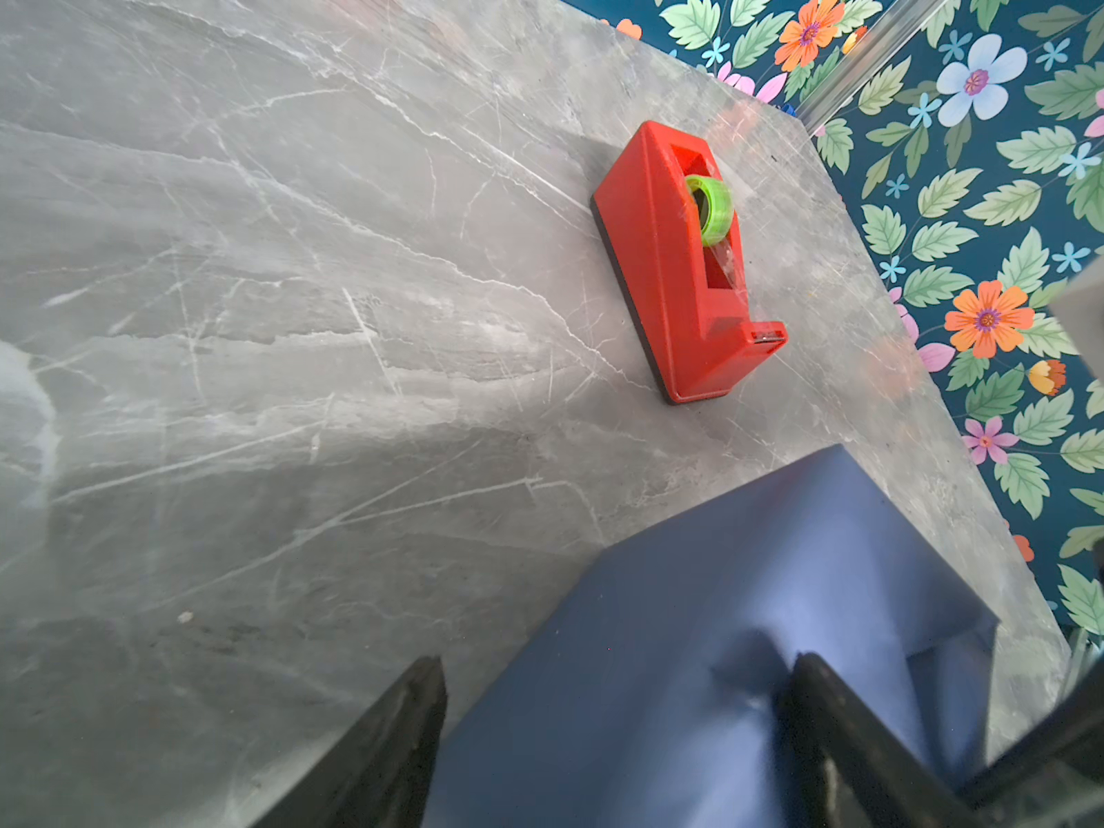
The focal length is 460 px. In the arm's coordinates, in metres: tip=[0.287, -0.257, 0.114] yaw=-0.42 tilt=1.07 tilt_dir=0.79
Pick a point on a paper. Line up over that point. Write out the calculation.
Paper: at (700, 646)
Going straight down, the gripper lands at: (614, 686)
Offset right in the image ≈ 0.013 m
Offset up in the image ≈ 0.007 m
Image right, in the arm's axes = (cos(yaw), sin(yaw)) = (cos(-0.42), sin(-0.42)) = (0.913, -0.408)
Image up, in the arm's axes = (-sin(yaw), cos(yaw)) = (0.408, 0.913)
Move = offset right × image right + offset up × image up = 0.013 × (0.913, -0.408) + 0.007 × (0.408, 0.913) = (0.015, 0.001) m
Target = tip + move = (0.287, -0.257) + (0.015, 0.001) = (0.302, -0.256) m
Length of the move = √(0.015² + 0.001²) = 0.015 m
Lined up to begin with (within 0.02 m)? 0.015 < 0.02, so yes
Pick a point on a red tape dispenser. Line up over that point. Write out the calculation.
Red tape dispenser: at (682, 264)
Going straight down, the gripper lands at: (614, 686)
Offset right in the image ≈ 0.084 m
Offset up in the image ≈ 0.206 m
Image right, in the arm's axes = (cos(yaw), sin(yaw)) = (cos(-0.42), sin(-0.42)) = (0.913, -0.408)
Image up, in the arm's axes = (-sin(yaw), cos(yaw)) = (0.408, 0.913)
Move = offset right × image right + offset up × image up = 0.084 × (0.913, -0.408) + 0.206 × (0.408, 0.913) = (0.161, 0.154) m
Target = tip + move = (0.287, -0.257) + (0.161, 0.154) = (0.448, -0.103) m
Length of the move = √(0.161² + 0.154²) = 0.223 m
Lined up to begin with (within 0.02 m)? 0.223 ≥ 0.02, so no
